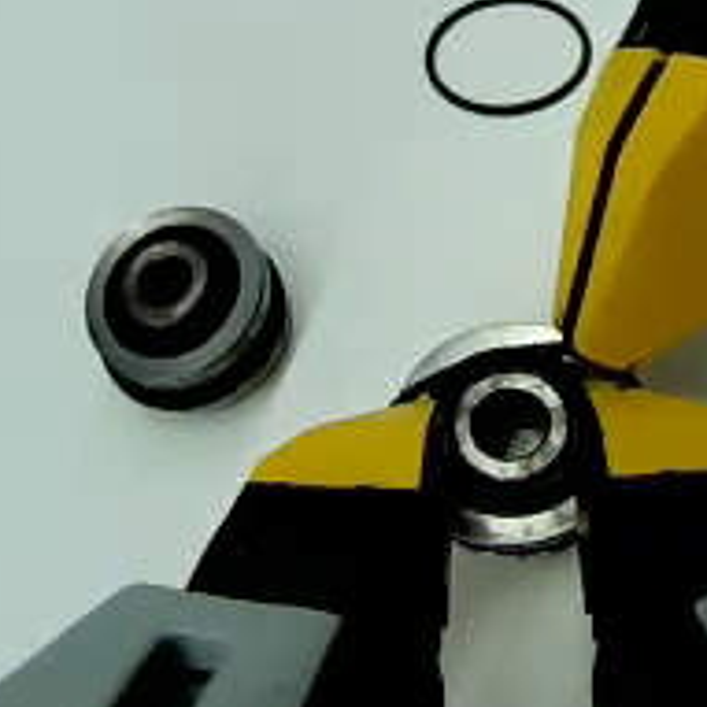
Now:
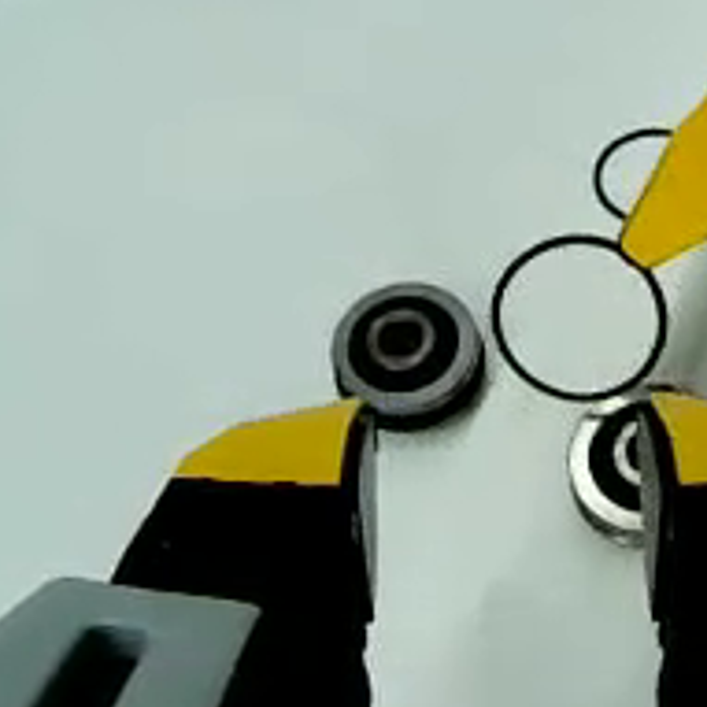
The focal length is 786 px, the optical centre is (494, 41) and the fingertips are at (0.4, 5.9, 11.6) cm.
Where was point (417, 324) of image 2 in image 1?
[185, 261]
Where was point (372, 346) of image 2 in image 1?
[129, 293]
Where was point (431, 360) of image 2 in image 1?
[203, 310]
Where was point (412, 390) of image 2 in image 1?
[182, 352]
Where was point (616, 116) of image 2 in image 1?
out of view
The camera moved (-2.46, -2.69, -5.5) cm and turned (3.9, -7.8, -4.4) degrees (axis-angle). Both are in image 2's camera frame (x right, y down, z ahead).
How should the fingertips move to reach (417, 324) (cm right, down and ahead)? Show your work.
Same point in image 1: (185, 261)
Lens distortion: too large to triangulate
Depth by eye ~ 20.8 cm
Right of the camera ~ -2.2 cm
Down from the camera ~ 7.9 cm
From the fingertips = (right, down, depth) - fingertips = (-2.2, 7.9, 20.8) - (0.4, 5.9, 11.6) = (-2.6, 2.0, 9.2) cm
Is that point where the fingertips would close? no
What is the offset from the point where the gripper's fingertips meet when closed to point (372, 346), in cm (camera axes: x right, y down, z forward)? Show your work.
Same point in image 1: (129, 293)
Lens distortion: too large to triangulate
Depth by eye ~ 20.3 cm
Right of the camera ~ -3.4 cm
Down from the camera ~ 8.4 cm
From the fingertips = (right, down, depth) - fingertips = (-3.4, 8.4, 20.3) - (0.4, 5.9, 11.6) = (-3.8, 2.5, 8.7) cm
Is that point where the fingertips would close? no
